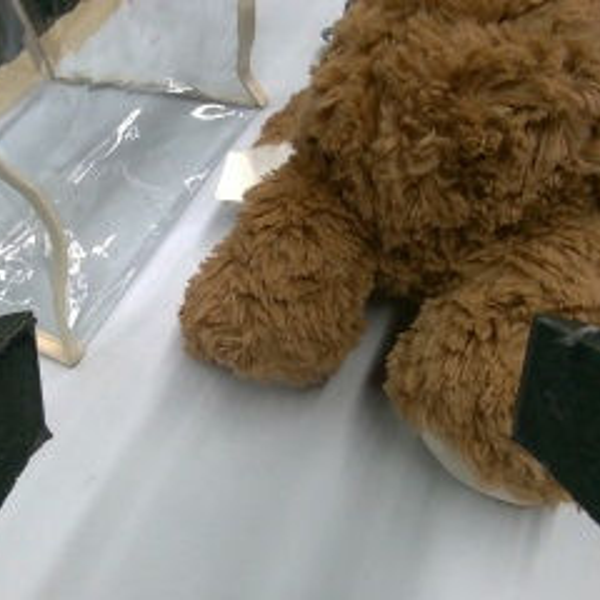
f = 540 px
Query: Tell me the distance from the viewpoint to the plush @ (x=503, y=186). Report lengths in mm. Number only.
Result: 167
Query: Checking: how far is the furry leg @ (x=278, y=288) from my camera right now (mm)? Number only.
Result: 211
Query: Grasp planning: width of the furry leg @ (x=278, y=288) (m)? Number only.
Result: 0.069
